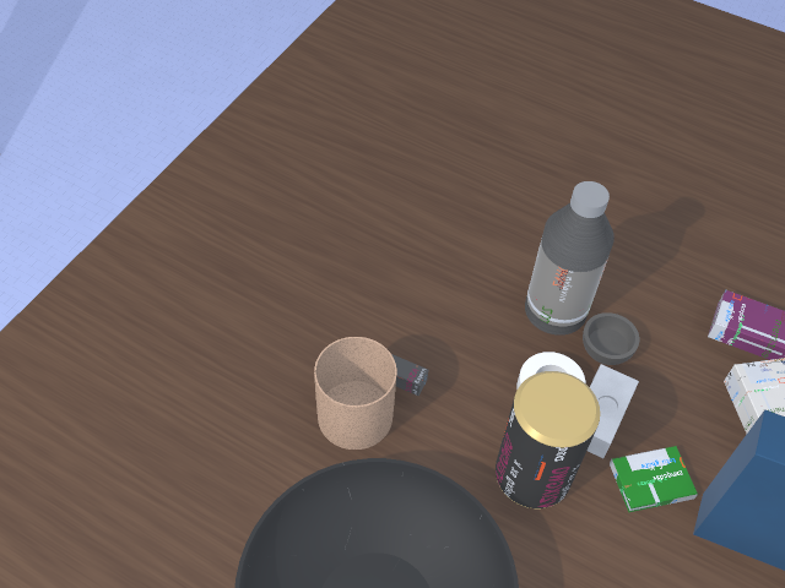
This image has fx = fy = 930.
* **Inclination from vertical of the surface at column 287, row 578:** 58 deg
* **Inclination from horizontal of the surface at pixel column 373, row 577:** 0 deg
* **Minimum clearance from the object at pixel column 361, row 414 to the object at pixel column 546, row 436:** 9.7 cm
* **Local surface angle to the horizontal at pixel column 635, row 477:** 0 deg
